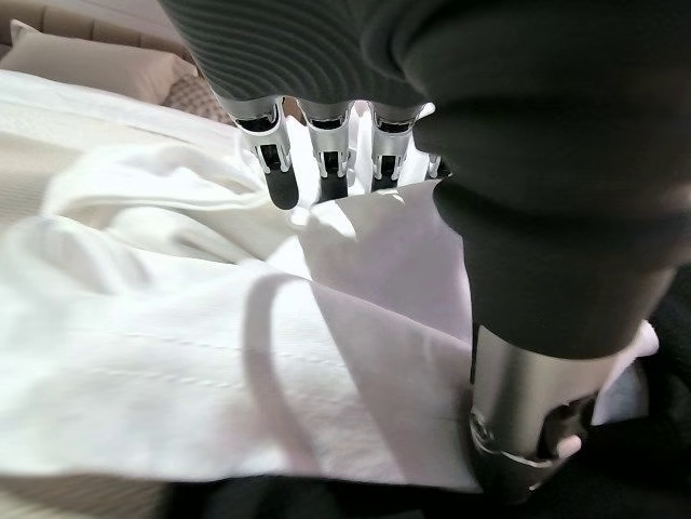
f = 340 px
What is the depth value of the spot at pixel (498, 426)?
~7.5 cm
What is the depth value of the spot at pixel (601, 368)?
~6.1 cm
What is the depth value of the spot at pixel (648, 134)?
~4.0 cm
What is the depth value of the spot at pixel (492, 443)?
~7.7 cm
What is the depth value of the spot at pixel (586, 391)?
~6.5 cm
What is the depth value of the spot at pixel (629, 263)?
~4.7 cm
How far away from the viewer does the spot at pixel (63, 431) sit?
~9.1 cm
